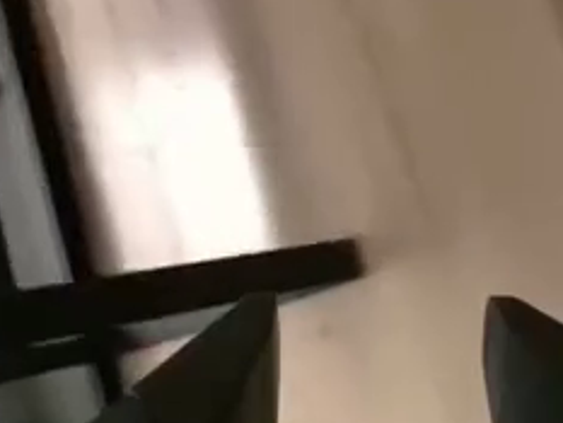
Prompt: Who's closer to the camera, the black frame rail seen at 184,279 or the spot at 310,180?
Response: It's the black frame rail seen at 184,279.

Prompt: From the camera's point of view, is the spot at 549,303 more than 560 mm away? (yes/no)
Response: no

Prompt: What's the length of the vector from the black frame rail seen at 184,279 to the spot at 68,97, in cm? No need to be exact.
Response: ~27 cm

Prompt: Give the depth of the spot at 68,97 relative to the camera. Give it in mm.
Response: Roughly 476 mm from the viewpoint.

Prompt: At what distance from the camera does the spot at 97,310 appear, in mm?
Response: Depth: 225 mm.

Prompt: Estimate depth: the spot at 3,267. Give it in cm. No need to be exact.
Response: Close to 21 cm.

